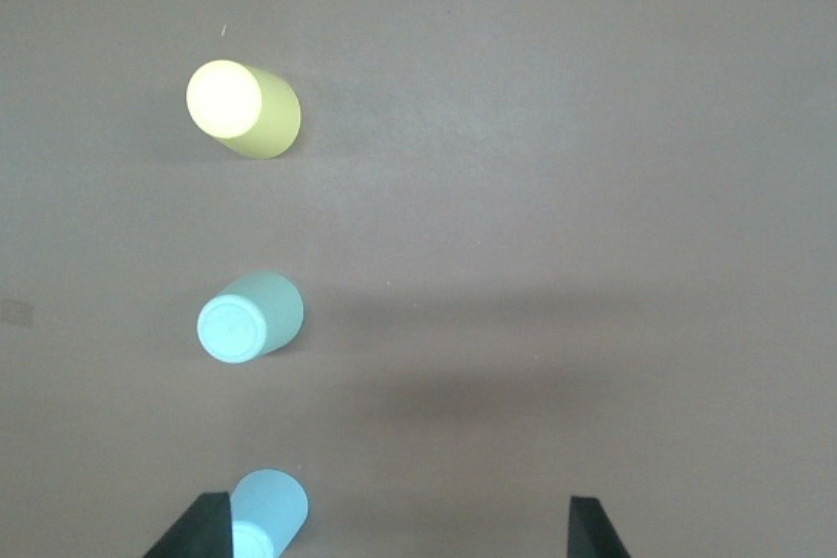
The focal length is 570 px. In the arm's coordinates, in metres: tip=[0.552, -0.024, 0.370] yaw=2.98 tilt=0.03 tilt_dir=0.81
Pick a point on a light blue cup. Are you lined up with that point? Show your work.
Light blue cup: pixel (252, 320)
Going straight down, the gripper lands at: (435, 309)
Offset right in the image ≈ -0.144 m
Offset up in the image ≈ 0.006 m
Image right, in the arm's axes = (cos(yaw), sin(yaw)) = (cos(2.98), sin(2.98)) = (-0.987, 0.161)
Image up, in the arm's axes = (-sin(yaw), cos(yaw)) = (-0.161, -0.987)
Move = offset right × image right + offset up × image up = -0.144 × (-0.987, 0.161) + 0.006 × (-0.161, -0.987) = (0.141, -0.029) m
Goal = tip + move = (0.552, -0.024) + (0.141, -0.029) = (0.693, -0.053) m
Length of the move = √(0.141² + (-0.029)²) = 0.144 m
Lined up (within 0.02 m)? 0.144 ≥ 0.02, so no
